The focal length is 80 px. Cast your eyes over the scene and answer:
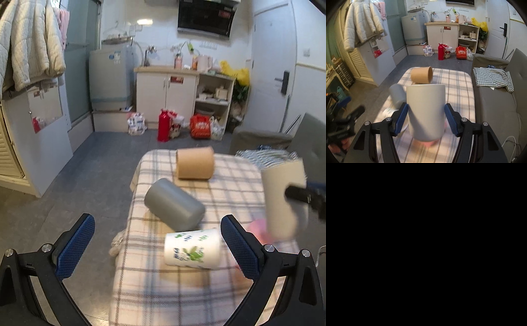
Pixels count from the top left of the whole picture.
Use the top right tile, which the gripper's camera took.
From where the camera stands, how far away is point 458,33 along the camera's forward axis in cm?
141.2

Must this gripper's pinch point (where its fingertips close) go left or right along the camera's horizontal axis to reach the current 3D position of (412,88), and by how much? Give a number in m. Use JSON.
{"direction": "left", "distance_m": 0.021}

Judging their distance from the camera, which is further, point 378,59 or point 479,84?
point 378,59

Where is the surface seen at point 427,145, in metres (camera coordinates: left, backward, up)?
(-0.004, -0.193, -0.200)

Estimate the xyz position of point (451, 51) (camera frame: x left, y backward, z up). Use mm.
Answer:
(-544, -1508, 704)

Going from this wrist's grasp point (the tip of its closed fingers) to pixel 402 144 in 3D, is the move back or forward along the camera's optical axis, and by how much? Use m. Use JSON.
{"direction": "forward", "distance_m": 0.068}

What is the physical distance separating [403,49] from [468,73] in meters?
1.58

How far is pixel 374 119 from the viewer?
0.75 meters

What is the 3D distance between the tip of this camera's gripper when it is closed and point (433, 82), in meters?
0.27

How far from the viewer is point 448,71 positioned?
0.45 m

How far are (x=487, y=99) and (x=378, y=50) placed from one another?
5.139 ft

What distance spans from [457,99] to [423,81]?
17.2 centimetres

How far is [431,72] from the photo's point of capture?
0.39m

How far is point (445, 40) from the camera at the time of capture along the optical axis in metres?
1.53

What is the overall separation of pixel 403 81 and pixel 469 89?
349 mm

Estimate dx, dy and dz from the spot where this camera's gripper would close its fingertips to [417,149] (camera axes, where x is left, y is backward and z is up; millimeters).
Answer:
(32, -56, -176)

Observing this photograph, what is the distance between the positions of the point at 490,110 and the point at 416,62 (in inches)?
61.05

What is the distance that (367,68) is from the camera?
0.90 meters

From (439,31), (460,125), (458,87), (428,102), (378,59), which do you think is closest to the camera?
(460,125)

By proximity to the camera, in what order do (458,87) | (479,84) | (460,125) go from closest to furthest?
(460,125) → (458,87) → (479,84)

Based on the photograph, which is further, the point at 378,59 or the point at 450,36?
the point at 450,36

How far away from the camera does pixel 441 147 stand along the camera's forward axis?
18.3cm

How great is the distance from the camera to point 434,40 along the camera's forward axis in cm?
160.0

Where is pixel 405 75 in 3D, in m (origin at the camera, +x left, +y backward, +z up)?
(0.128, -0.461, 0.055)

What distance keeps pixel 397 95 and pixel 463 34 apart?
6.555 ft

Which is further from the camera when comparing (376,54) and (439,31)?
(439,31)

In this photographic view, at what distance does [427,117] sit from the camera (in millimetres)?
99
